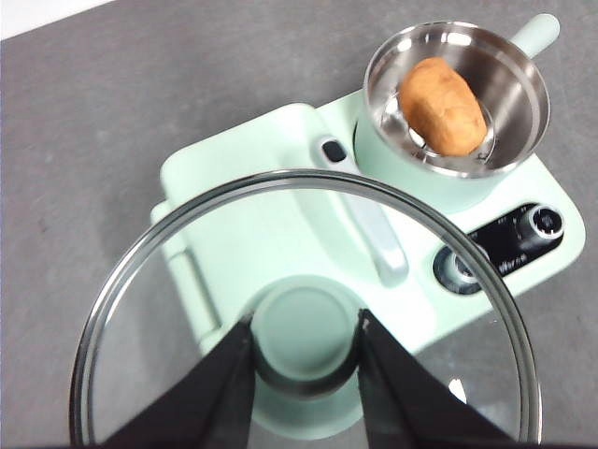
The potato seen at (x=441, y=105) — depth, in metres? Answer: 0.359 m.
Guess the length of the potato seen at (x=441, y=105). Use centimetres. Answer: 9.0 cm.
